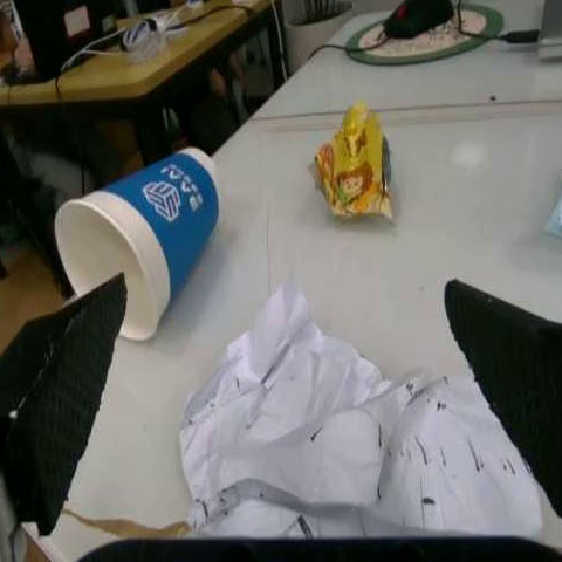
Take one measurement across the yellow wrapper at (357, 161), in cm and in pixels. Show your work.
Physical span ≈ 5.7 cm
Opposite edges: (314, 164), (388, 160)
Apparent span = √((388 − 314)² + (164 − 160)²) = 74 px
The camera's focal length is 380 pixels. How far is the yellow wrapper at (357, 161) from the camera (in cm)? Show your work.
Distance from the camera = focal length × physical span / apparent span = 380 × 5.7 / 74 = 29.3 cm
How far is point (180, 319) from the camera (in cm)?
26.1
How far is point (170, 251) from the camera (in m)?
0.26
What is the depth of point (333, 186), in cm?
29.4
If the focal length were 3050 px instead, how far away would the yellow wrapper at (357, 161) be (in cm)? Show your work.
Distance from the camera = focal length × physical span / apparent span = 3050 × 5.7 / 74 = 234.9 cm
